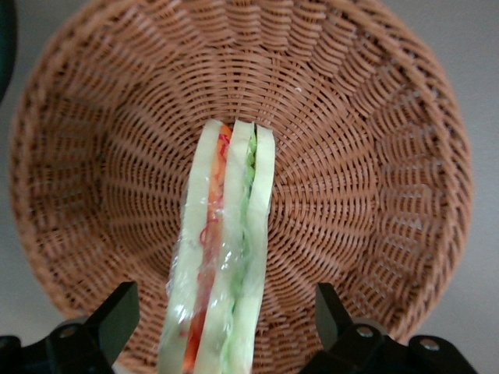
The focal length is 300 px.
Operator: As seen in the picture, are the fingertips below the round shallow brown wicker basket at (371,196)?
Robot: Yes.
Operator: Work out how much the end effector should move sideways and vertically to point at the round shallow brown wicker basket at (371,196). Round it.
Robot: To face the round shallow brown wicker basket at (371,196) head-on, the hand should translate 10 centimeters right and 4 centimeters up.
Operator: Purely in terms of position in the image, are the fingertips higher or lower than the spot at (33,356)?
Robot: In the image, the fingertips appear higher than the spot at (33,356).
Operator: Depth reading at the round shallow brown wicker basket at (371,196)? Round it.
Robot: From where the picture was taken, the round shallow brown wicker basket at (371,196) is about 22 centimeters away.
